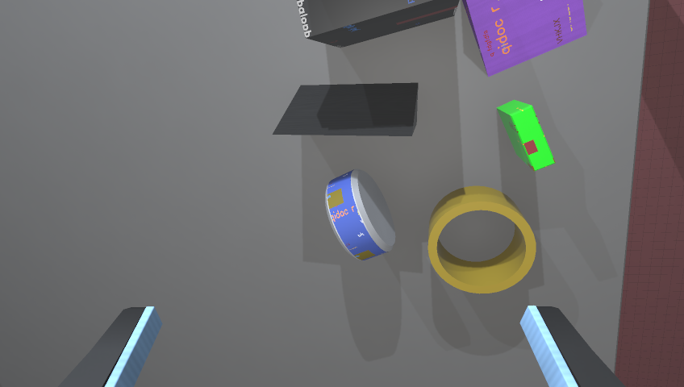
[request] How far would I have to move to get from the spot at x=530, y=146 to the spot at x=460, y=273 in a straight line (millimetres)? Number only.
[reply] 144
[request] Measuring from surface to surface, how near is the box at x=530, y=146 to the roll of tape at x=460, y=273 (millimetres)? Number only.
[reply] 39
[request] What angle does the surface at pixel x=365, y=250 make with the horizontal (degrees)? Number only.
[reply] 34
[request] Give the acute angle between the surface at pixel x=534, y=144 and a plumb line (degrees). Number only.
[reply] 90
